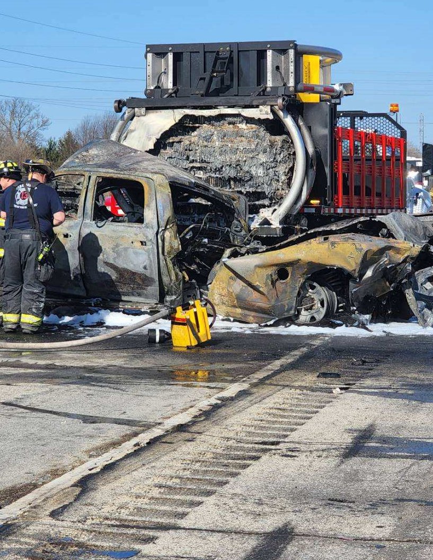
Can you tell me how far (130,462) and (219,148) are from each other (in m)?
15.7

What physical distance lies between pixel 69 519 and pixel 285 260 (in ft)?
35.4

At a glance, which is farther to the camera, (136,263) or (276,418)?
(136,263)

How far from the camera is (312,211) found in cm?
2454

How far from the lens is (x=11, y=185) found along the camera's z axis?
1731 centimetres

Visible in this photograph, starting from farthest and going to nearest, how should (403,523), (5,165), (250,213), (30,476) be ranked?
(250,213), (5,165), (30,476), (403,523)

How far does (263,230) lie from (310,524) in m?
15.5

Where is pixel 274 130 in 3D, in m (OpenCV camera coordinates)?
(0.89, -2.30, 23.94)

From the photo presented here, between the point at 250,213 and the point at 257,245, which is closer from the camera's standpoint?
the point at 257,245

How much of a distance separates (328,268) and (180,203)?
10.6ft

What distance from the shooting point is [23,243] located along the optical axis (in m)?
17.0

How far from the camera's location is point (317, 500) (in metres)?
7.22

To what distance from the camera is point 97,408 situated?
10612mm

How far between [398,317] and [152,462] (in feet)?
36.5

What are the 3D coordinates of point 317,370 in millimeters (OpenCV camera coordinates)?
(862, 776, 13349)

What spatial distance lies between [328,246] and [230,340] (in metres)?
1.59

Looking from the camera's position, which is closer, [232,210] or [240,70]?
[232,210]

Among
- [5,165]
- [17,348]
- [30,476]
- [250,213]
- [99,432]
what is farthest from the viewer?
[250,213]

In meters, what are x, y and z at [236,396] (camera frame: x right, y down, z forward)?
(0.15, 0.84, 11.29)

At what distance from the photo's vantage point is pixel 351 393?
11.6 meters

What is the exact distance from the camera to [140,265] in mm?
17489

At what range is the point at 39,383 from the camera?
1215cm

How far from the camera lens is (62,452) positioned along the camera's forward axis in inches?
340
